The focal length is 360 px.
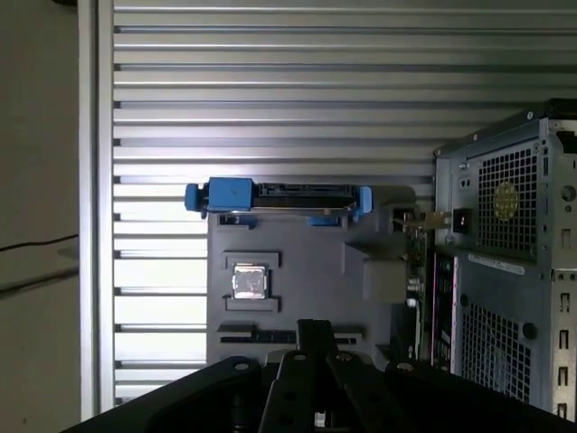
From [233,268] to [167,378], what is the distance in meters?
0.144

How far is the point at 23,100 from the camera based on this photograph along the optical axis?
3.888ft

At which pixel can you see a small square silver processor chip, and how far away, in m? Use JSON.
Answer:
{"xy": [249, 280], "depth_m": 0.358}

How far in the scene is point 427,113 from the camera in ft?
1.243

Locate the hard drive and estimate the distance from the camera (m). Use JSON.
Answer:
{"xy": [279, 194], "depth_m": 0.224}

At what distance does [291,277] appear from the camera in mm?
370

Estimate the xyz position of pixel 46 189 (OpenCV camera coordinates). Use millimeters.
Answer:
(-808, -90, 1184)

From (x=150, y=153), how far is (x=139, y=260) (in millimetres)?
115

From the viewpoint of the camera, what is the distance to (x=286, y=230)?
36.9 centimetres

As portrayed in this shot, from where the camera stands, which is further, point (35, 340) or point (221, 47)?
point (35, 340)

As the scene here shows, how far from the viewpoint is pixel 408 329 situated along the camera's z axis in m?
0.302

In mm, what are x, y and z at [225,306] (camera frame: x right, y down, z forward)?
(-64, 92, 360)

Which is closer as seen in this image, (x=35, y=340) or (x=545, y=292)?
(x=545, y=292)

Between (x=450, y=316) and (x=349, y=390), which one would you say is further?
(x=450, y=316)

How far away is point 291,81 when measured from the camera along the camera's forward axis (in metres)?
0.378

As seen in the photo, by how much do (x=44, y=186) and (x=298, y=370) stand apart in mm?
1361

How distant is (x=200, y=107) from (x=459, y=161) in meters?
0.269

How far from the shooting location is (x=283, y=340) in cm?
35.8

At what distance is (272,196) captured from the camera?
0.224m
